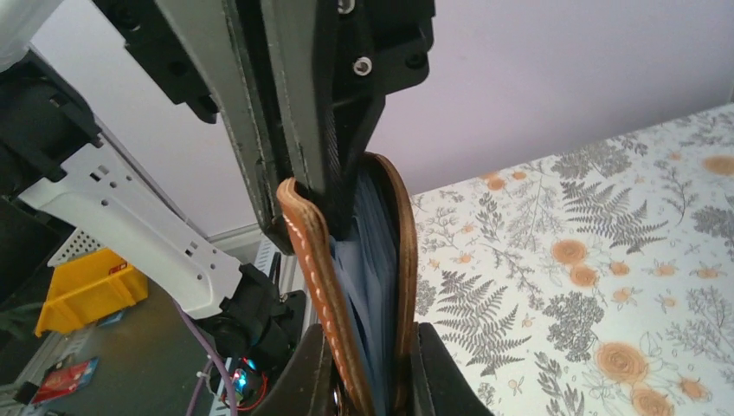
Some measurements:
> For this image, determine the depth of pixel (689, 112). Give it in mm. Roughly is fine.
610
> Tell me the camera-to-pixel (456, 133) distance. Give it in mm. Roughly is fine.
636
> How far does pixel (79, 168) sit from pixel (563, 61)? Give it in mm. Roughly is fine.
622
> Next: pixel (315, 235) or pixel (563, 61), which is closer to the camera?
pixel (315, 235)
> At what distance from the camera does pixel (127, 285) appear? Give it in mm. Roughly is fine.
679
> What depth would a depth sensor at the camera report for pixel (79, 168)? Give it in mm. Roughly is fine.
303
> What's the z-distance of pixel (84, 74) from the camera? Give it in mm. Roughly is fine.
573
